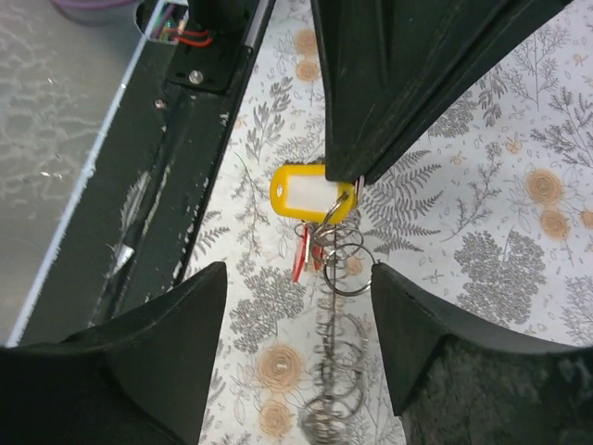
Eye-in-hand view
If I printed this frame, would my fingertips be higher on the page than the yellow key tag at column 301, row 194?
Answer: no
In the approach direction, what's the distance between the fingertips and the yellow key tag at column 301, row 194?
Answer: 2.0 cm
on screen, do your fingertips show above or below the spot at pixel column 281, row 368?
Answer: above
